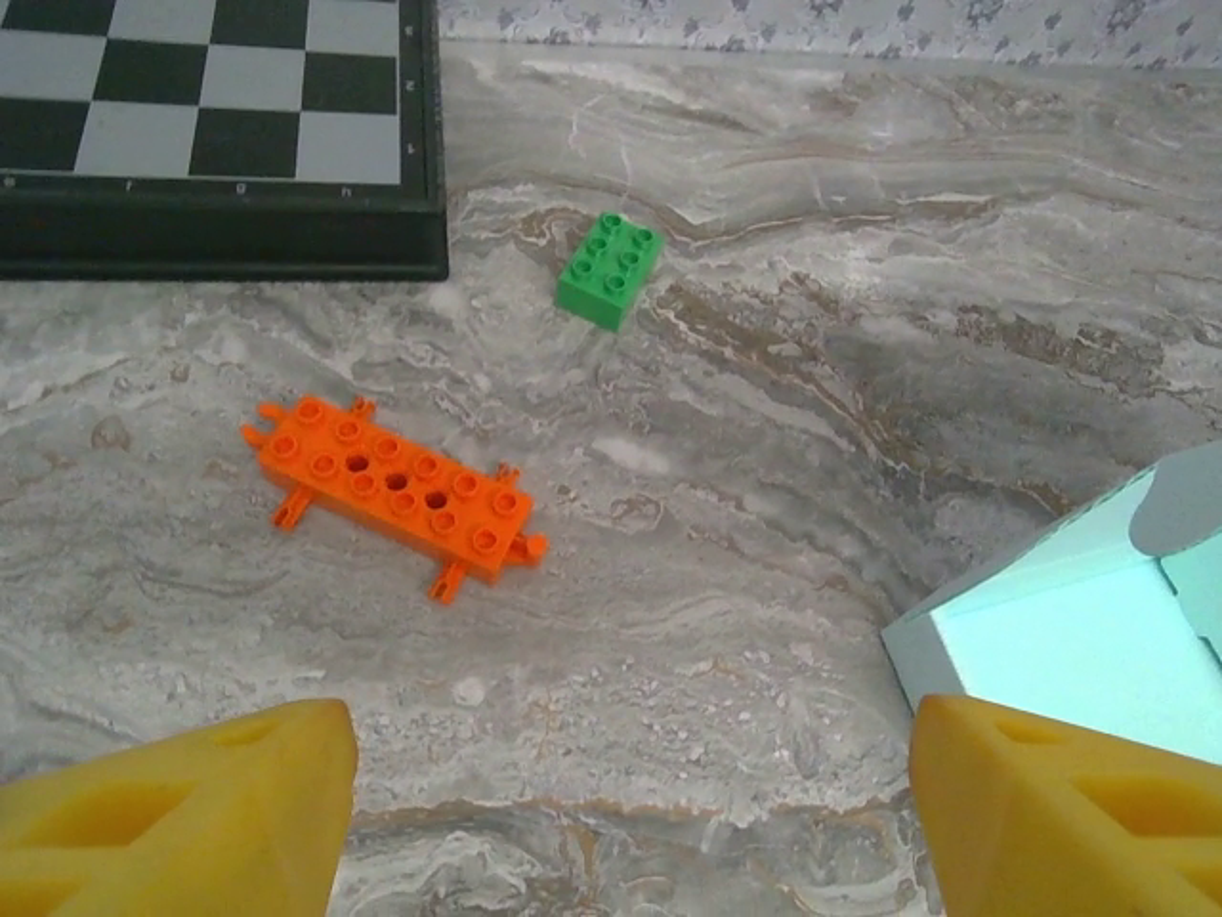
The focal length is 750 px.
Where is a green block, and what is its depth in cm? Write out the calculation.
Pixel: (600, 285)
Opposite edges: (576, 251), (641, 289)
Span in pixels = √((641 - 576)² + (289 - 251)²) = 75 px
Physical span ≈ 3.4 cm
Depth = focal length × physical span / span in pixels = 750 × 3.4 / 75 = 34.0 cm
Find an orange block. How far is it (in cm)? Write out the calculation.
Pixel: (340, 463)
Opposite edges: (243, 427), (538, 561)
Span in pixels = √((538 - 243)² + (561 - 427)²) = 324 px
Physical span ≈ 12.1 cm
Depth = focal length × physical span / span in pixels = 750 × 12.1 / 324 = 28.0 cm
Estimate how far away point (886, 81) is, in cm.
47.0
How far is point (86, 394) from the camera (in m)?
0.287
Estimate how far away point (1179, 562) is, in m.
0.325
